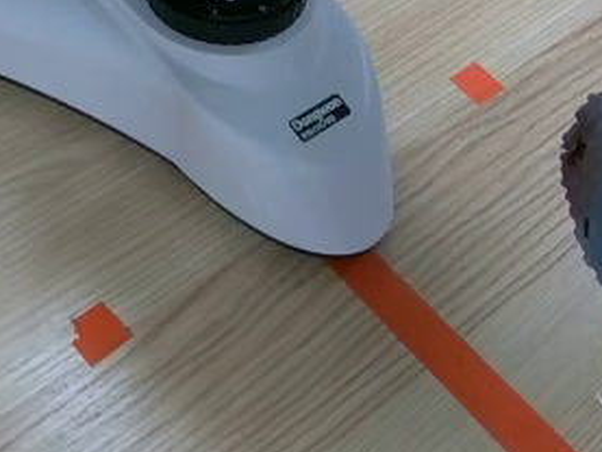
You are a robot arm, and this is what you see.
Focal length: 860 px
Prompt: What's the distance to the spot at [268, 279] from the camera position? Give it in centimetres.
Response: 34.5 centimetres or so.

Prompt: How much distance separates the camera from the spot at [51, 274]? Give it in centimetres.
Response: Approximately 33.3 centimetres.

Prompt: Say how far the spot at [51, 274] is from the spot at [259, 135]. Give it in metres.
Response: It's about 0.101 metres.

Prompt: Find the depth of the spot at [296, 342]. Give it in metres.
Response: It's roughly 0.334 metres from the lens.

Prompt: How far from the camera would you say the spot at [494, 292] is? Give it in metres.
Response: 0.358 metres.

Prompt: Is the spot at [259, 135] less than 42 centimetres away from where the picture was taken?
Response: Yes.

